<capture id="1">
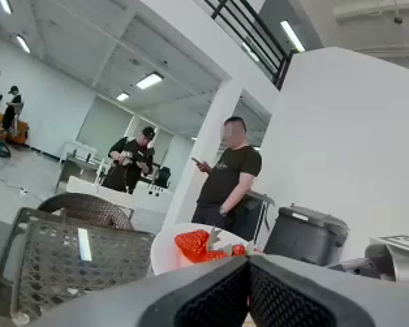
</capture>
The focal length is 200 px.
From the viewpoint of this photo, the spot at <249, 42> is 8.5 feet away.
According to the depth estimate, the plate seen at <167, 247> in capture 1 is 0.6 feet from the camera.
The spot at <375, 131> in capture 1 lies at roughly 5.4 feet from the camera.
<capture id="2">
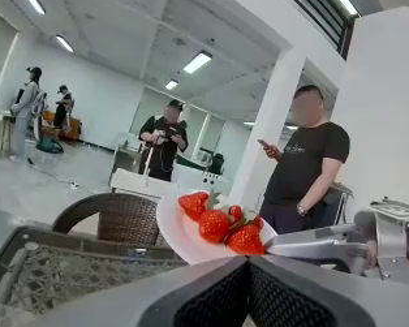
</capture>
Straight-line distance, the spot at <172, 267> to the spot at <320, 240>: 1.6 feet.
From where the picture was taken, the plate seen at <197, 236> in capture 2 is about 0.6 feet away.
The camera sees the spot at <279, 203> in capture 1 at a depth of 7.5 feet.
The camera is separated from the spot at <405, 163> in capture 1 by 4.4 feet.
